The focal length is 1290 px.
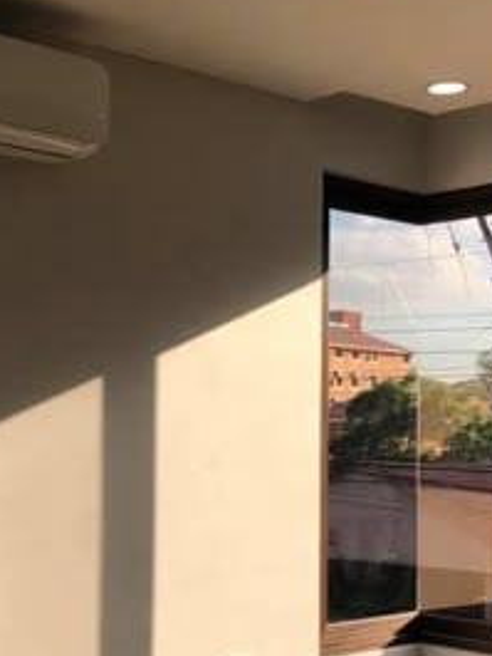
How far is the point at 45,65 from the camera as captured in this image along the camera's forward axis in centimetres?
383

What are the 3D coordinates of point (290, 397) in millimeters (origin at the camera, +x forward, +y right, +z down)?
(4845, 167, 262)

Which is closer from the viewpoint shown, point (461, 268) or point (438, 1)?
point (438, 1)

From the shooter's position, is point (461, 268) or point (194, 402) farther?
point (461, 268)

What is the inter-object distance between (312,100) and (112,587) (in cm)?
200

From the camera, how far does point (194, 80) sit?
4602mm

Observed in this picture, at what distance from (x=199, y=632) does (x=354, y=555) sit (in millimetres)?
905

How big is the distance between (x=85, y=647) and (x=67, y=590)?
202 millimetres

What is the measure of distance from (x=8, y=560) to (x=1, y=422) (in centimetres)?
43

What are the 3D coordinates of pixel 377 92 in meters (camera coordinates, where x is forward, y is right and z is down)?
(4.86, 0.48, -0.85)

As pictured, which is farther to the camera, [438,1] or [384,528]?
[384,528]

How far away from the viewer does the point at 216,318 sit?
461 cm

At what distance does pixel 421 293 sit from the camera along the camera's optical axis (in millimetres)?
5339

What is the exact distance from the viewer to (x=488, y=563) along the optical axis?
16.9ft

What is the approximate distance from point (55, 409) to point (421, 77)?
5.73 feet

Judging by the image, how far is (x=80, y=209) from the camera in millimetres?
4226

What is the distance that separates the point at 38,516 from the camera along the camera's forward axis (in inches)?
159

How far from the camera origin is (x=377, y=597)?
5166 millimetres

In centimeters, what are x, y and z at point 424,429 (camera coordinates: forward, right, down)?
(534, 74, 42)

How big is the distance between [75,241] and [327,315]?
1.24 meters

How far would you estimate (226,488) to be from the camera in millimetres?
4601
